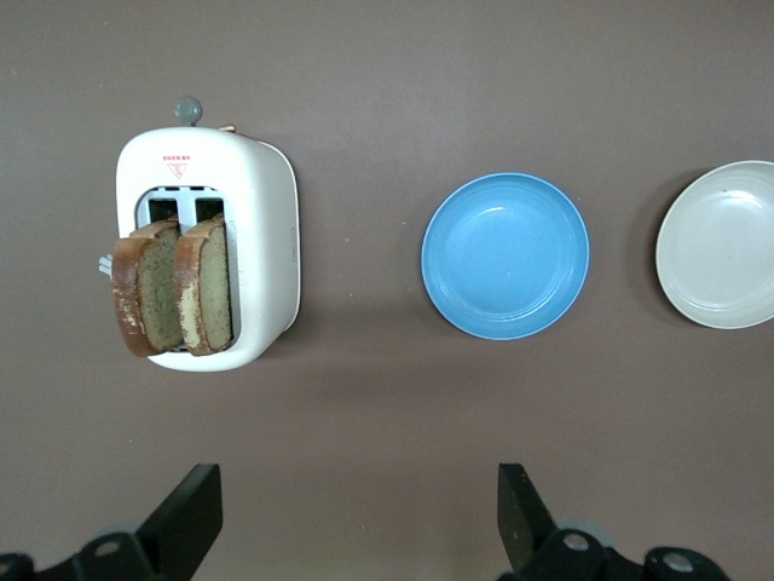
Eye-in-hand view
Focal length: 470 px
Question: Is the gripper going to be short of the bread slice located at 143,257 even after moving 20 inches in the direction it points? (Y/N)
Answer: N

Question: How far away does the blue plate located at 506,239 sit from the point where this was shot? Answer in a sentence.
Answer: The depth at the blue plate is 22.1 inches.

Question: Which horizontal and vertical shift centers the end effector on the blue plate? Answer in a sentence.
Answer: The in-plane displacement between the gripper axis and the blue plate amounts to 5.8 inches right and 3.7 inches up.

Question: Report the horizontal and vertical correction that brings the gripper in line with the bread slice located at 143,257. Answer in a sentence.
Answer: Centering the claw on the bread slice located at 143,257 means moving it 7.0 inches left and 2.9 inches up.

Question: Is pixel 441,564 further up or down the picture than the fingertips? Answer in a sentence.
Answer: In the picture, pixel 441,564 appears further down.

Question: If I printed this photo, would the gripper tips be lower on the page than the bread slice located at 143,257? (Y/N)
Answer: Y.

